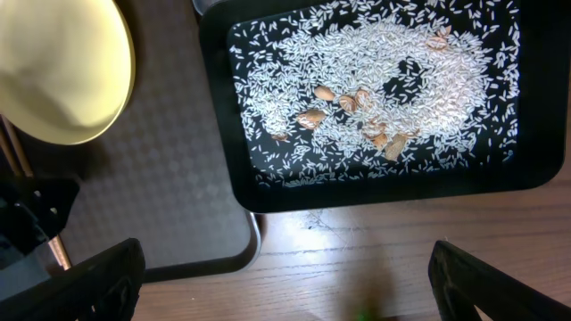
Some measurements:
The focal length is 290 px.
Operator: left or right to line up w/ the black tray at pixel (x=532, y=168)? Use a full sentence.
Robot: To bring the tool in line with the black tray at pixel (x=532, y=168), nudge it right.
Operator: left or right to line up w/ the thin wooden chopstick at pixel (x=24, y=164)? Use a full sentence.
Robot: To bring the tool in line with the thin wooden chopstick at pixel (x=24, y=164), nudge it left.
Operator: left or right to line up w/ the round yellow plate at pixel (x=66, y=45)? Use a full sentence.
Robot: To bring the tool in line with the round yellow plate, nudge it left.
